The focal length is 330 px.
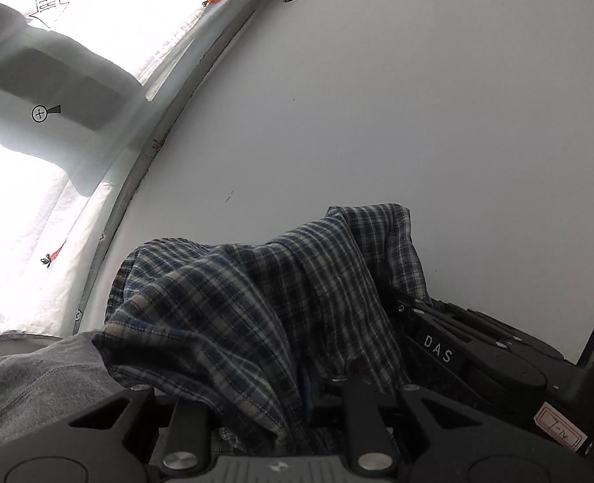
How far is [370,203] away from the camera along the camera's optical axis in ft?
1.06

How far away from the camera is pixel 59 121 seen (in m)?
0.39

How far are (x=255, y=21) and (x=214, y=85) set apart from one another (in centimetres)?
16.3

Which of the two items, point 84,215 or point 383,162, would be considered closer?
point 383,162

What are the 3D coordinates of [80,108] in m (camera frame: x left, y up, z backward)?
(0.335, 0.227, -0.409)

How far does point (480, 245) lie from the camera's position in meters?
0.26

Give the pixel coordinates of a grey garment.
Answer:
(36, 381)

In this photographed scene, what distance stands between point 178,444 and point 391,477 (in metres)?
0.05

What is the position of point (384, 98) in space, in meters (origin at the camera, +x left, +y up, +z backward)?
(-0.101, 0.167, -0.346)

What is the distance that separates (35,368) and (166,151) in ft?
1.50

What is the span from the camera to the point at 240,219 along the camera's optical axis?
408 mm

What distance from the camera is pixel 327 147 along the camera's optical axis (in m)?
0.37

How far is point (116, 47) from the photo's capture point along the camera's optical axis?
1.341ft

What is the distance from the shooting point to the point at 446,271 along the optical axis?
0.27 meters

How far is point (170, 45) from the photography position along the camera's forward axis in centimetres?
47.6

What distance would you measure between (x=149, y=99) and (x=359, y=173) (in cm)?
39.3

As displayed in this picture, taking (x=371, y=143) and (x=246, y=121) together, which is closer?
(x=371, y=143)

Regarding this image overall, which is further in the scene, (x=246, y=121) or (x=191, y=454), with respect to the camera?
(x=246, y=121)

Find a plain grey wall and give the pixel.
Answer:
(411, 121)
